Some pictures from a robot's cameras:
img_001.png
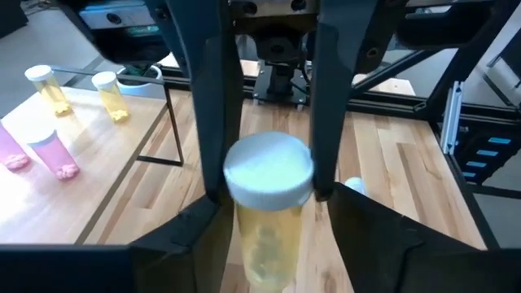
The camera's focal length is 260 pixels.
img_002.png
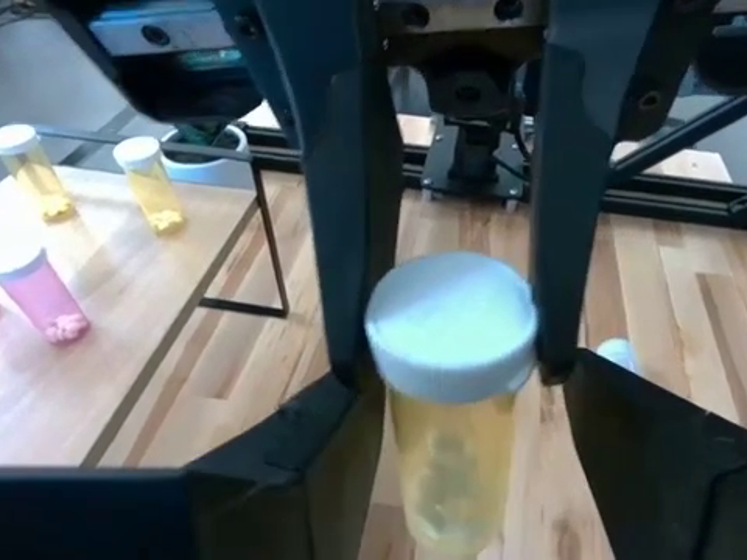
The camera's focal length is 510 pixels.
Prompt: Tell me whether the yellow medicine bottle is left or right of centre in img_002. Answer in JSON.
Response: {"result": "left"}

